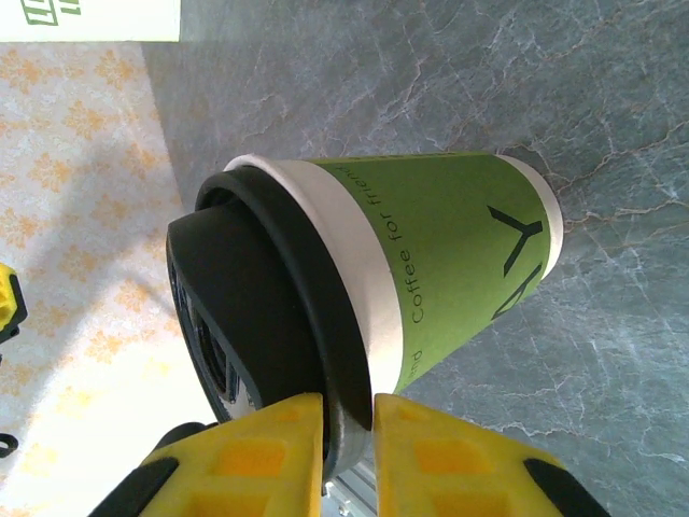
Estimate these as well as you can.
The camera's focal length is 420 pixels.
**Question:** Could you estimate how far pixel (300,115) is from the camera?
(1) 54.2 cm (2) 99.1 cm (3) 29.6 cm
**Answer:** (3) 29.6 cm

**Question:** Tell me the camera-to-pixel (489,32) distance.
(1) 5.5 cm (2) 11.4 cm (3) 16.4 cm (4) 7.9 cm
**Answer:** (3) 16.4 cm

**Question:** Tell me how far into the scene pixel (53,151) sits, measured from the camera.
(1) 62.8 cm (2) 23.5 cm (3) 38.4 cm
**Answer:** (1) 62.8 cm

